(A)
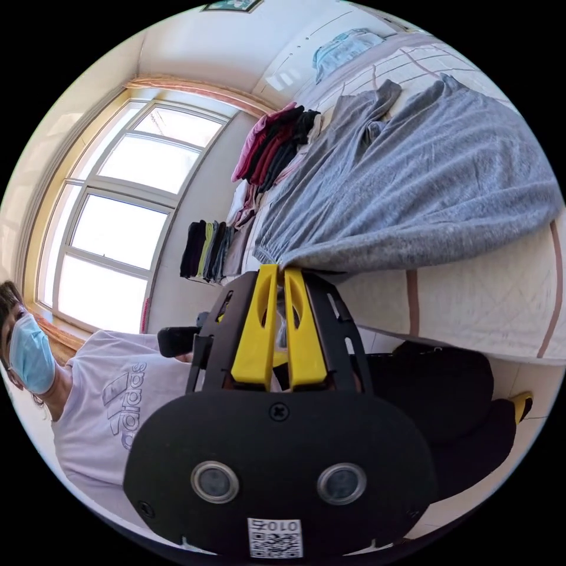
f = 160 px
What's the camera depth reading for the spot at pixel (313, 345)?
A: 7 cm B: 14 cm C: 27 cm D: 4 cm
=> A
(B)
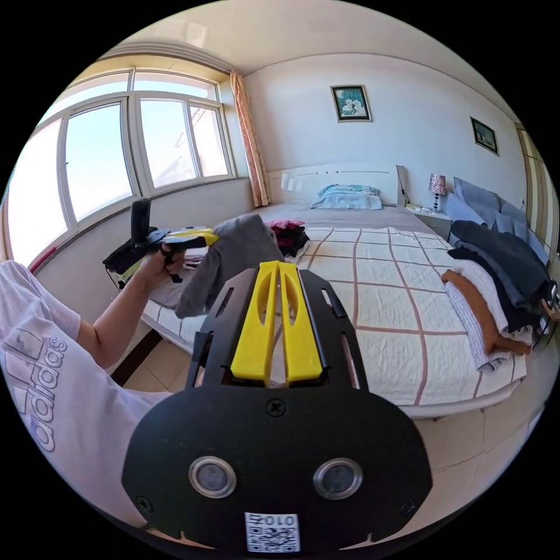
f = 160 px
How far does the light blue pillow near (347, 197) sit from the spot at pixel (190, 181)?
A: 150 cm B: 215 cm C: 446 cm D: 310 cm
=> B
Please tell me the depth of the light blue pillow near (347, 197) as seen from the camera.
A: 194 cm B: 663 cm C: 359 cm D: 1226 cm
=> A
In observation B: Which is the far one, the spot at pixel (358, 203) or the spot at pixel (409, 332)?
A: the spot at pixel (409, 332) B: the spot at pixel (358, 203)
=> B
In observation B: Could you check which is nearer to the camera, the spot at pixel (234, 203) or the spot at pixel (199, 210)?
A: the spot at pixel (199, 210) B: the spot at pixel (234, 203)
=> A
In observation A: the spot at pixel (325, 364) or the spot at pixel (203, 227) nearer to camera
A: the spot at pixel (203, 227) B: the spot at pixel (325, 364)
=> B
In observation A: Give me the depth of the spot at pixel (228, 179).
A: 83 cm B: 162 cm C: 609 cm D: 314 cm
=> B
